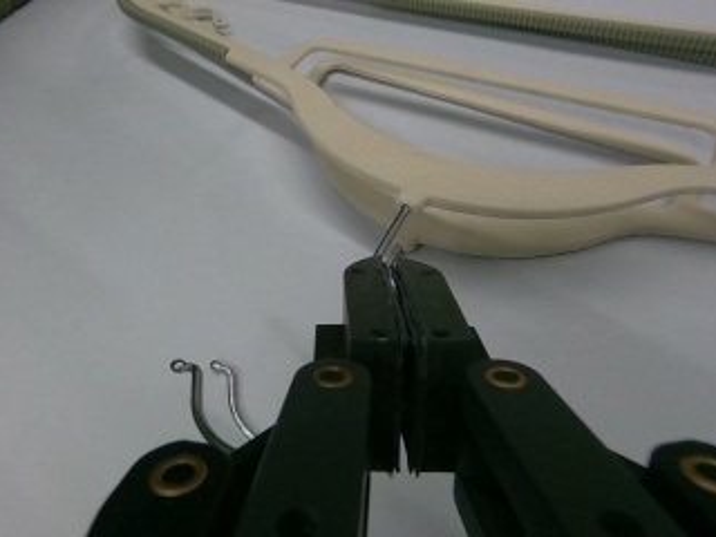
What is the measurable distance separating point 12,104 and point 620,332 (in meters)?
0.288

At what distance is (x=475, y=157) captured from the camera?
7.14 inches

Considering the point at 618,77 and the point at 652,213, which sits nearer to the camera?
the point at 652,213

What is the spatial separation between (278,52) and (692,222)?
0.182 m

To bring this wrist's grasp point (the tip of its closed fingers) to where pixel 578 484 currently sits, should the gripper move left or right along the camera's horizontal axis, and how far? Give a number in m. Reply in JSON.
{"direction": "right", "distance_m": 0.017}

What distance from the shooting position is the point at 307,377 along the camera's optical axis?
6.9cm

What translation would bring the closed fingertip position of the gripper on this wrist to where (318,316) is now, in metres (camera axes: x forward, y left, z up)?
(0.047, 0.019, -0.009)

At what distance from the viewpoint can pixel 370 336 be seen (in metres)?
0.078

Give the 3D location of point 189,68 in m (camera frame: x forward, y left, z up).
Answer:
(0.232, 0.082, 0.097)

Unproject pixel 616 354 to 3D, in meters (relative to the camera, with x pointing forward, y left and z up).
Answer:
(0.140, -0.074, -0.025)

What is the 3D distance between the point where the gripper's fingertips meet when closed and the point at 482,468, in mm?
50

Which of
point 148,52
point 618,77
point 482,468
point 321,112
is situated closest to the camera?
point 482,468

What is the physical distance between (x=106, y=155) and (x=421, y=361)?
0.193m

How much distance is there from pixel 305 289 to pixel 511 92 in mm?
114

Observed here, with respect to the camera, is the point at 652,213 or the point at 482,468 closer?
the point at 482,468

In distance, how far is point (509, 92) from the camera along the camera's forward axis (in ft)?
0.641

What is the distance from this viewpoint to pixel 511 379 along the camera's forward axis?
0.071m

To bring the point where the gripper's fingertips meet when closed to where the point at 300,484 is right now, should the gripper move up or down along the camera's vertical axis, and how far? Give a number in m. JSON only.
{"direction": "down", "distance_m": 0.016}

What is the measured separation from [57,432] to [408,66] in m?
0.192

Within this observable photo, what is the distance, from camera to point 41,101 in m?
0.237

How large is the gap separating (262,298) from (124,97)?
138mm

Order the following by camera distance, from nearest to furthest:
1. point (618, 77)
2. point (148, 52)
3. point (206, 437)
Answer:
point (206, 437), point (618, 77), point (148, 52)

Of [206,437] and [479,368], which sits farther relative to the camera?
[206,437]

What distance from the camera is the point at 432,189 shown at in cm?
13.0

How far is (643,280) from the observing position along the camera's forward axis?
150 millimetres

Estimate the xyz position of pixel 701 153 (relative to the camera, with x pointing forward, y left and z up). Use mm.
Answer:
(167, -117, 39)

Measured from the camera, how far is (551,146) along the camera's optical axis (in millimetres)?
179
